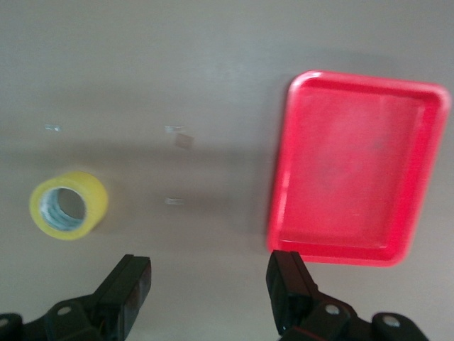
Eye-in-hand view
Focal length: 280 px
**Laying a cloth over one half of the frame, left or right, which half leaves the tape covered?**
left

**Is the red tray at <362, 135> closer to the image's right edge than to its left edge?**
yes

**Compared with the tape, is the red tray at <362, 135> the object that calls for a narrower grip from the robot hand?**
no

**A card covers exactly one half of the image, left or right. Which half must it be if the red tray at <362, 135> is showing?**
left

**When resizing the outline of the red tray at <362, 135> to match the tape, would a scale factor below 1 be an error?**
no

